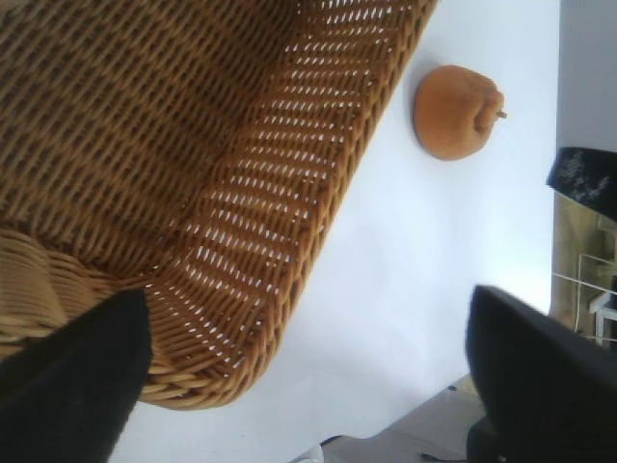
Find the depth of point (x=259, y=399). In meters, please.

0.353 meters

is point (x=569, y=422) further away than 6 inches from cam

no

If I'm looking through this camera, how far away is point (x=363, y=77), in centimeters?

26.7 centimeters

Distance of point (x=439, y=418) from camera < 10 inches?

no

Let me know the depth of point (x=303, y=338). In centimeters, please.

37.7 centimeters

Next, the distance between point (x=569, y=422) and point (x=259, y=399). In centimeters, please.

29.9 centimeters

